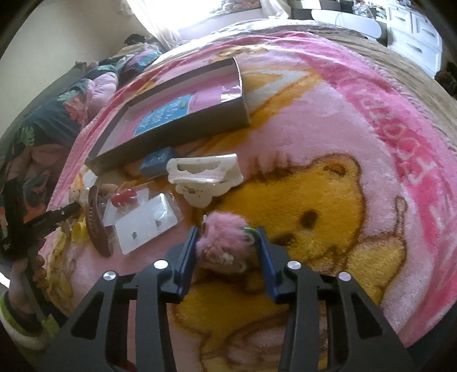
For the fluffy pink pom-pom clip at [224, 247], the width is 34 millimeters.
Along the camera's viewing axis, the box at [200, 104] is 270 millimeters out.
